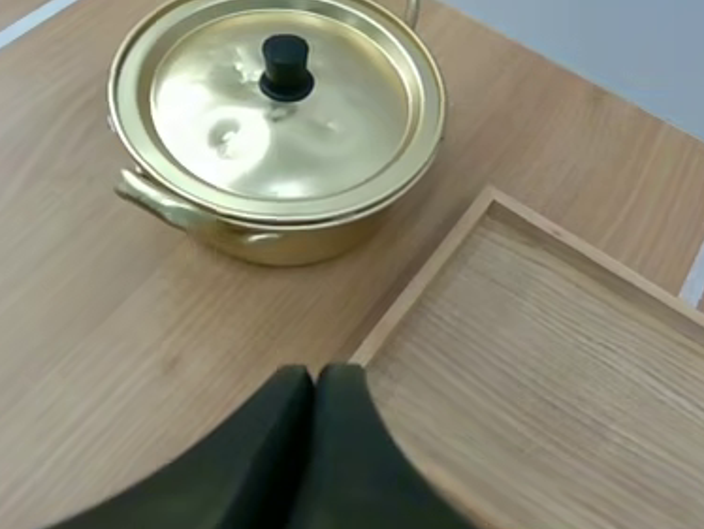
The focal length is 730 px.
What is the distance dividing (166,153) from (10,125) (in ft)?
0.48

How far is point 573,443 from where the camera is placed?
1.157 ft

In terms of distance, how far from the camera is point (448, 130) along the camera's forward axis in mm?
461

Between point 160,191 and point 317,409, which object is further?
point 160,191

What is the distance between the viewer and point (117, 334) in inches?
14.70

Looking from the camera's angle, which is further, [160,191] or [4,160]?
[4,160]

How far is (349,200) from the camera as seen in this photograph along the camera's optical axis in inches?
13.28

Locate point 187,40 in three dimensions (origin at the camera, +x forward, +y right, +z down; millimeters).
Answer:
(386, -87, -120)

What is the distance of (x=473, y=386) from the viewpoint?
0.36 m

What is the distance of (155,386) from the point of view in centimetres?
36.1

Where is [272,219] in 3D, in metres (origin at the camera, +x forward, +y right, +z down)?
(0.327, -0.035, -0.021)

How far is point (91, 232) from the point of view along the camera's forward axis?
15.80 inches

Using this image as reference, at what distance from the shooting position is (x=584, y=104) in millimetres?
483

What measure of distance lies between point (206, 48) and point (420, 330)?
0.19 m

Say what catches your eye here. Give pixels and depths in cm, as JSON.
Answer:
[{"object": "pot", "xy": [275, 108], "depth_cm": 35.7}]

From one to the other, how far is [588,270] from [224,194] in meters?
0.20

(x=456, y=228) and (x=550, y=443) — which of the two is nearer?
(x=550, y=443)

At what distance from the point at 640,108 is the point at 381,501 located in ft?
1.56
